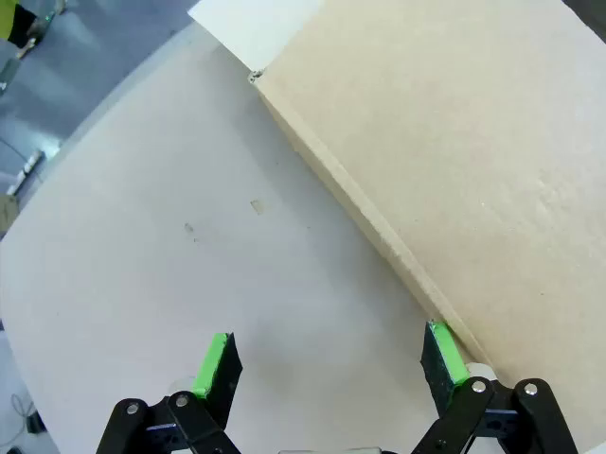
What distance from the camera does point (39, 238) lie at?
306mm

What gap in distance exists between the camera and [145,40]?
1.38m

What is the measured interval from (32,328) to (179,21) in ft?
5.23

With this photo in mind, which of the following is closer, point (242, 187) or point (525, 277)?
point (525, 277)

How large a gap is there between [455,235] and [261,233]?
15.9cm

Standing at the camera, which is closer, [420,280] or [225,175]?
[420,280]

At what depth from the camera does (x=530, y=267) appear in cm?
11.2

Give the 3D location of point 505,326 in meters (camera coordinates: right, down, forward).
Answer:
(0.081, 0.038, 0.118)

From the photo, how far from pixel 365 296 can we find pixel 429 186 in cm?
12.5

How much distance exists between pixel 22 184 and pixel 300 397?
2.06m

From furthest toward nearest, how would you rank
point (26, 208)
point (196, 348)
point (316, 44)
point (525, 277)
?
point (26, 208)
point (196, 348)
point (316, 44)
point (525, 277)

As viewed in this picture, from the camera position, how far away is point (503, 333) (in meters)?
0.12

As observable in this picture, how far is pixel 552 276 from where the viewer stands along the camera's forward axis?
0.11 metres

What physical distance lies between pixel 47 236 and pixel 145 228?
14.5 cm

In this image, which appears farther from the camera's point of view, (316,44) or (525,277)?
(316,44)

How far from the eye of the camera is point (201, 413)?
88 mm

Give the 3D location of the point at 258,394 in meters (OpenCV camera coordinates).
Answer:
(-0.034, 0.124, 0.240)

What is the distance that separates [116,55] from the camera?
1.38 meters

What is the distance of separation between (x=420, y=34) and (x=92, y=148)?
1.061ft

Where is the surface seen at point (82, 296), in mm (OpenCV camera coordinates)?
(-214, 63, 283)

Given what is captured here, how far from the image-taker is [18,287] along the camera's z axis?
30.7 cm

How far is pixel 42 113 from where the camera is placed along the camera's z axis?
1377mm

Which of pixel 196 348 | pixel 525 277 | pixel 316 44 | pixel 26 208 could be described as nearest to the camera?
pixel 525 277
